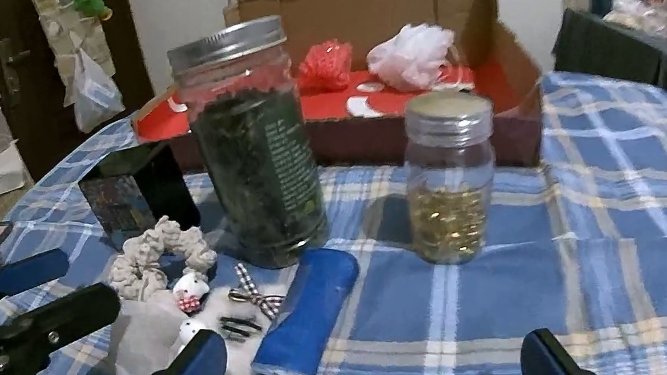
> Suppose the small jar near (450, 181) stays put and the checked bow near (254, 294) is blown away from it. Would the checked bow near (254, 294) drift to the right in the photo?
no
> To keep the checked bow near (254, 294) from colliding with the small jar near (450, 181), which sideways direction in the image should it not be moved, right or left?
right
> Discarding the one that sits higher in the picture, which of the checked bow near (254, 294) or the small jar near (450, 181) is kept?
the checked bow
